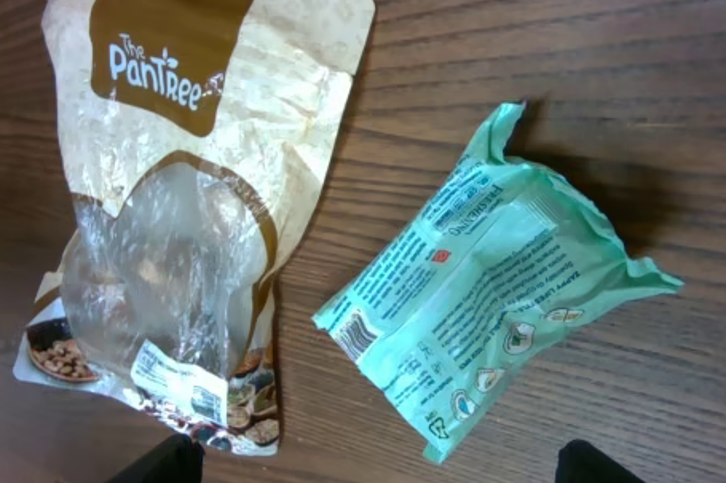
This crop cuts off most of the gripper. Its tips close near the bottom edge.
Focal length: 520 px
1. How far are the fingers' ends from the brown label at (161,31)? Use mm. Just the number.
180
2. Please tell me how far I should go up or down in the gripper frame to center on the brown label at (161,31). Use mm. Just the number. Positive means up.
74
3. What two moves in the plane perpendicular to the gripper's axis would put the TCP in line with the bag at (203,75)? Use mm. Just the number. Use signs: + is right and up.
-70, 59
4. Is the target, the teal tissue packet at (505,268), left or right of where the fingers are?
right
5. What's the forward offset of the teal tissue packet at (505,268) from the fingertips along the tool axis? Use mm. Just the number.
68
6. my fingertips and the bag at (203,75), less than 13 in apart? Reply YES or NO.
YES.
